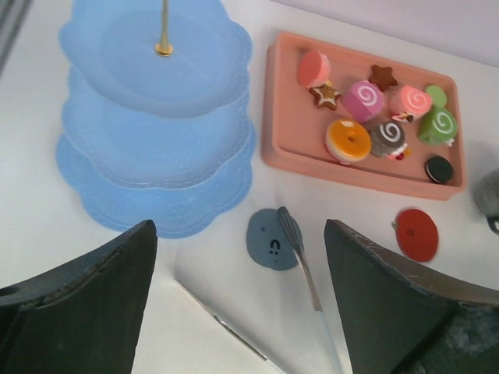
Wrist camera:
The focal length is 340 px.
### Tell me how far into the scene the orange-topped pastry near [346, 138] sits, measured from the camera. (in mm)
Depth: 492 millimetres.

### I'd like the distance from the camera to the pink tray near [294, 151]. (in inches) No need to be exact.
It's 20 inches away.

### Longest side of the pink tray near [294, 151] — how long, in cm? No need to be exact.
Probably 35 centimetres.

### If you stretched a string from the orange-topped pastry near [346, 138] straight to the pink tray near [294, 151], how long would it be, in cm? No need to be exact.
8 centimetres

